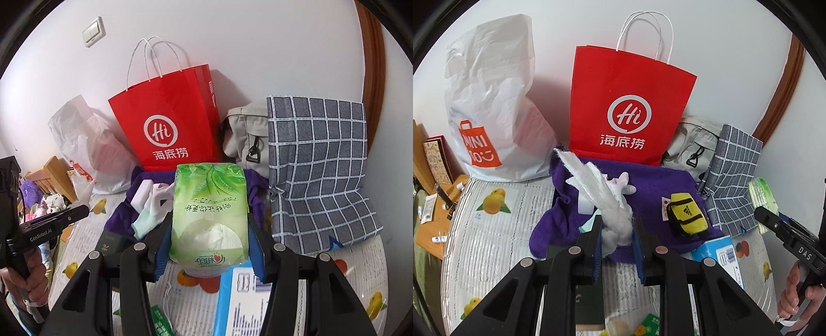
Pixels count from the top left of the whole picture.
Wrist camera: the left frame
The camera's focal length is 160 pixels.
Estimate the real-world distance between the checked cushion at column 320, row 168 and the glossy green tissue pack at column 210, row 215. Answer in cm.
approx 28.4 cm

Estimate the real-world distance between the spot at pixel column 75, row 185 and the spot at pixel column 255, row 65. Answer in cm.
approx 45.7 cm

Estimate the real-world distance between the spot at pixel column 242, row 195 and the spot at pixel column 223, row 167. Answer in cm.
approx 2.8 cm

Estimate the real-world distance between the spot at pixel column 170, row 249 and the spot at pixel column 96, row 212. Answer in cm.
approx 47.1 cm

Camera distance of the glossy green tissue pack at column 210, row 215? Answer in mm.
Approximately 103 mm.

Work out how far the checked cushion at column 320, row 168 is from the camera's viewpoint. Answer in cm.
Around 27.0 cm.

